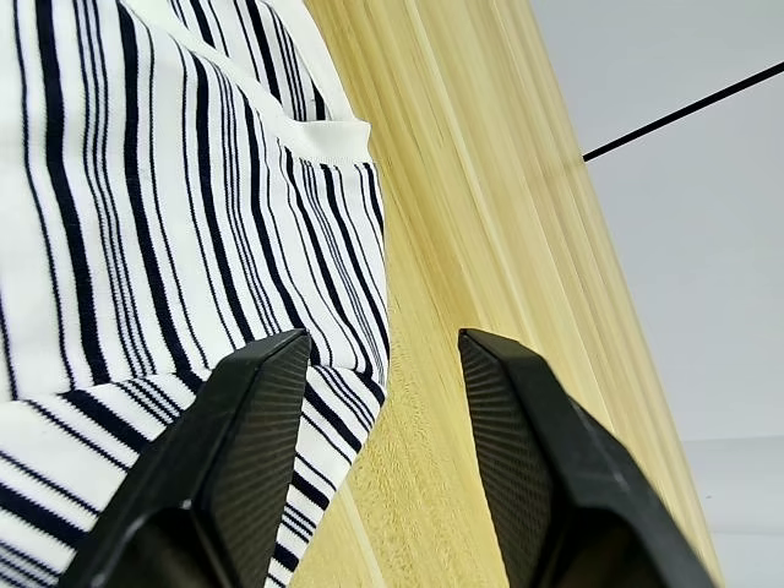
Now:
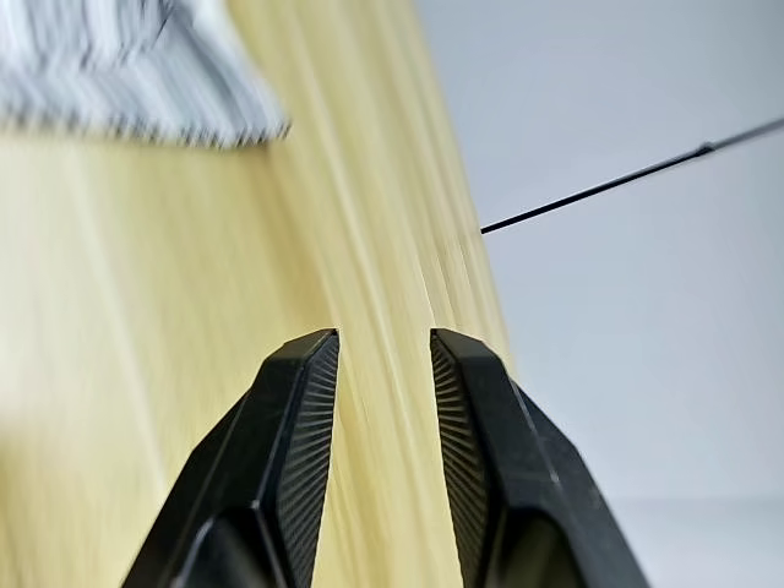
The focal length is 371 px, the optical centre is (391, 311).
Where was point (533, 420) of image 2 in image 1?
on the gripper
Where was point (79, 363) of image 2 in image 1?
hidden
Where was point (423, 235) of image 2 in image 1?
[544, 167]
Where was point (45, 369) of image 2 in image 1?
hidden
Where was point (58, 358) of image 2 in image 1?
hidden
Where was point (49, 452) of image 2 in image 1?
hidden
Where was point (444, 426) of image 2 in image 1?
on the gripper
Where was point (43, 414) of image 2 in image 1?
hidden
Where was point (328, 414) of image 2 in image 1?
on the gripper
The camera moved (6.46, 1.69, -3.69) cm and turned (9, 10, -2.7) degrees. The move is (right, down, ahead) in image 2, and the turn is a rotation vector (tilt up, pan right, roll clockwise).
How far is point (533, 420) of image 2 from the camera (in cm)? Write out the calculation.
Same point in image 1: it moves with the camera, so can't triangulate
Estimated depth: about 6.1 cm
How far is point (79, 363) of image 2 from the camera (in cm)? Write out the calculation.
Same point in image 1: hidden, so can't triangulate
Estimated depth: about 14.2 cm
